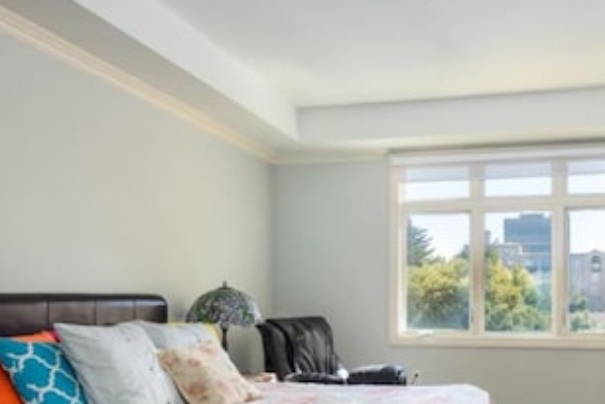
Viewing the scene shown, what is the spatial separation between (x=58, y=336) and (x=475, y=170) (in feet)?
11.6

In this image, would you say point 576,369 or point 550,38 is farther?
point 576,369

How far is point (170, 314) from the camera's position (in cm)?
403

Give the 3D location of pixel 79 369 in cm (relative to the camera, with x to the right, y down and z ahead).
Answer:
(-86, 69, 241)

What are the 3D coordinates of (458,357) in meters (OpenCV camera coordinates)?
(1.36, 1.37, 4.61)

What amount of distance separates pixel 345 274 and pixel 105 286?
2.24m

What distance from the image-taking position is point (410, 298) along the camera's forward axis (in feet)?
16.3

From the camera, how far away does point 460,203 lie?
16.0 ft

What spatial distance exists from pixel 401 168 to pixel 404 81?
1.04m

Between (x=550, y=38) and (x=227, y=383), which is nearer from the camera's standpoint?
(x=227, y=383)

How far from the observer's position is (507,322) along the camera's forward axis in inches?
179

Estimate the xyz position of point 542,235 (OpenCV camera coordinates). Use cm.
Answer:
(209, 28, 455)

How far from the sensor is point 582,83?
400 centimetres

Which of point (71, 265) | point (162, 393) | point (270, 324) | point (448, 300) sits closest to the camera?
point (162, 393)

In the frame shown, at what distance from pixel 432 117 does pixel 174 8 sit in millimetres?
2051

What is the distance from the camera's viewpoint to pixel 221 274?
15.1ft

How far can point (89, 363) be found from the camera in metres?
2.43

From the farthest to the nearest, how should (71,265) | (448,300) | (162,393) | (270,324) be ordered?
(448,300) > (270,324) > (71,265) > (162,393)

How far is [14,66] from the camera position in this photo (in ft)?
10.4

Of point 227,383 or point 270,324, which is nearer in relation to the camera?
point 227,383

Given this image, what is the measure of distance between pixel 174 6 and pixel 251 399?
218 centimetres

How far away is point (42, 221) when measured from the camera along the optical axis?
3.19m

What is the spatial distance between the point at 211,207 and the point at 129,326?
182 cm
